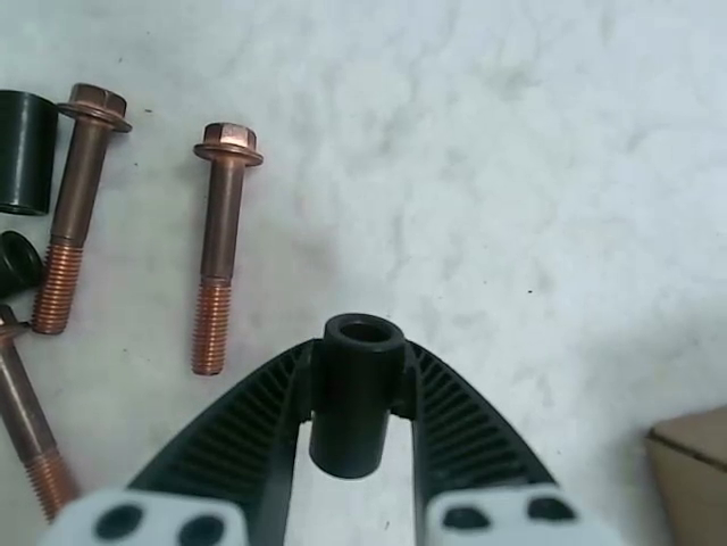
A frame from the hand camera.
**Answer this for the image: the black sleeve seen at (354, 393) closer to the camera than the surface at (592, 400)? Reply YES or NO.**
YES

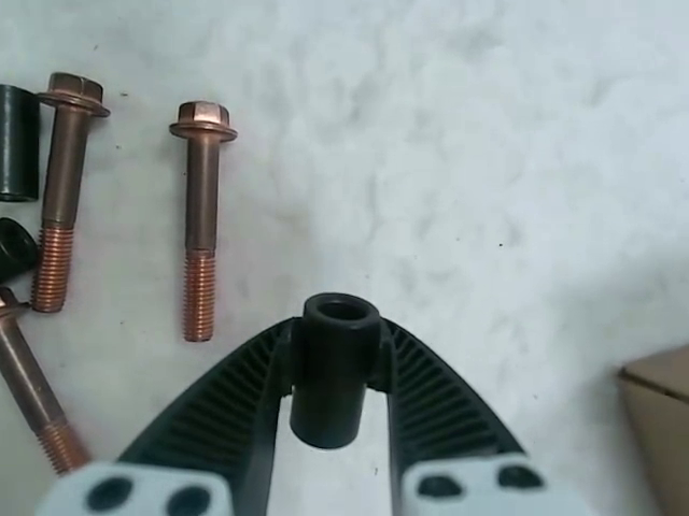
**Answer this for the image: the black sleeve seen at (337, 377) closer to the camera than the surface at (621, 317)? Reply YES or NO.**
YES

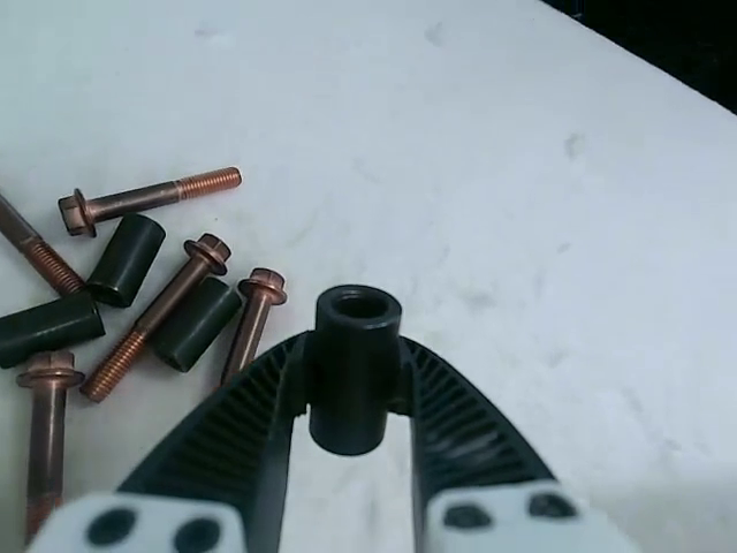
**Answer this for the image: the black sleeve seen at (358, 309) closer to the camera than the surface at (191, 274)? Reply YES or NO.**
YES

